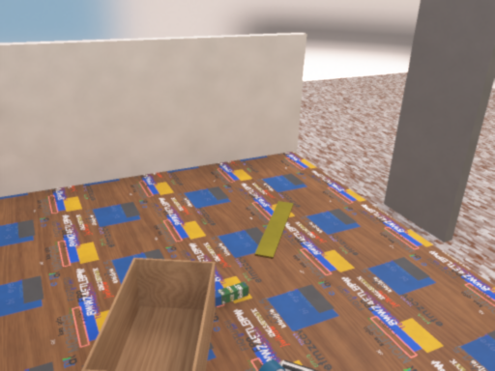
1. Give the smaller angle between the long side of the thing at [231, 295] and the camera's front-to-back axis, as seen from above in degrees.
59°
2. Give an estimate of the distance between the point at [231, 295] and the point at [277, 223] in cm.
21.6 cm
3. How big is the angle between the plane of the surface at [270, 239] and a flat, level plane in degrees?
0°
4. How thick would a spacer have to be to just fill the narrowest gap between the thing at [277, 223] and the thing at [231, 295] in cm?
8.6 cm
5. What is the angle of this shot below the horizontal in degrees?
26°
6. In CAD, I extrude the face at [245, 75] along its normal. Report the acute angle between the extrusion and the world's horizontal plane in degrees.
0°
